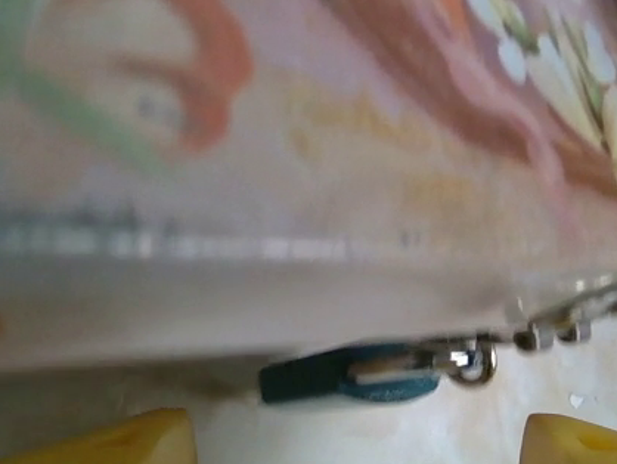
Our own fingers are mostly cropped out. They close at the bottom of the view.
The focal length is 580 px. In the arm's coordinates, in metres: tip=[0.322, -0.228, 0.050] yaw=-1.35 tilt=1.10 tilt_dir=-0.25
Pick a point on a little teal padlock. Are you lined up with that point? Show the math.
Little teal padlock: at (349, 381)
Where the gripper would land if lowered straight down: (238, 456)
Offset right in the image: about -0.001 m
Offset up in the image: about 0.008 m
Image right, in the arm's axes = (cos(yaw), sin(yaw)) = (cos(-1.35), sin(-1.35)) = (0.219, -0.976)
Image up, in the arm's axes = (-sin(yaw), cos(yaw)) = (0.976, 0.219)
Move = offset right * image right + offset up * image up = -0.001 * (0.219, -0.976) + 0.008 * (0.976, 0.219) = (0.008, 0.003) m
Target = tip + move = (0.322, -0.228) + (0.008, 0.003) = (0.330, -0.225) m
Length of the move = sqrt(0.008^2 + 0.003^2) = 0.009 m
Lined up (within 0.02 m)? 0.009 < 0.02, so yes
